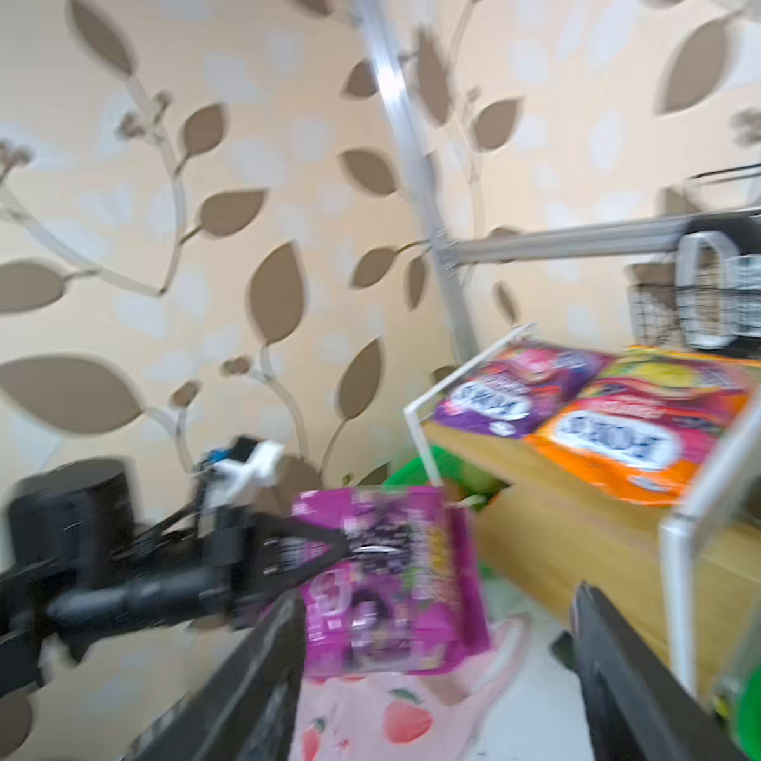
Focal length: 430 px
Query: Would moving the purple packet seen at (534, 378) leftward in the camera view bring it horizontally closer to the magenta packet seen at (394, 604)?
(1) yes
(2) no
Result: 1
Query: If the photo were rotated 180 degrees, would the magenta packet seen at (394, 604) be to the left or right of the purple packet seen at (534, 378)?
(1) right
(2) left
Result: 1
